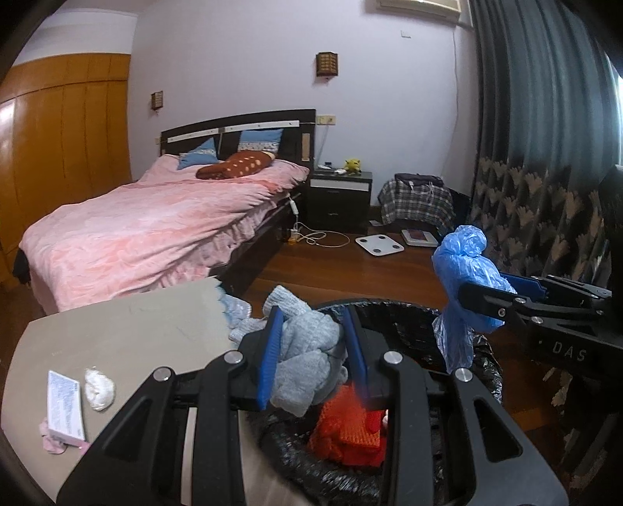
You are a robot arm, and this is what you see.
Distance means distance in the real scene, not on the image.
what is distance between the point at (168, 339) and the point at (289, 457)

0.268 metres

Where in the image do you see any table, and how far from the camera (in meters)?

(117, 323), 0.322 metres

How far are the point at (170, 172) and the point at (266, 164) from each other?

1.019 metres

